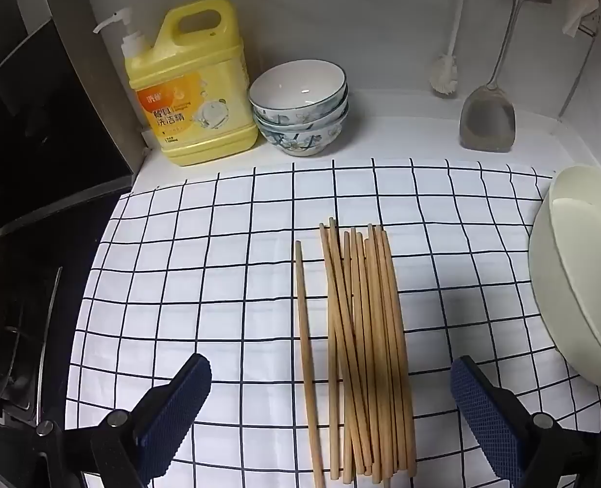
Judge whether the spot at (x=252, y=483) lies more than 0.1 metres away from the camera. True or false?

true

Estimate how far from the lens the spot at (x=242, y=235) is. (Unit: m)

roughly 0.317 metres

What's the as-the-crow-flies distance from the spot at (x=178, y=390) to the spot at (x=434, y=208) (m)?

roughly 0.312 metres

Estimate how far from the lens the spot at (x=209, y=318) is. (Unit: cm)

roughly 27.1 centimetres

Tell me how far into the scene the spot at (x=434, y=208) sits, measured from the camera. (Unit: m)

roughly 0.312 metres

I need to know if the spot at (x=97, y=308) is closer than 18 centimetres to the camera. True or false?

false

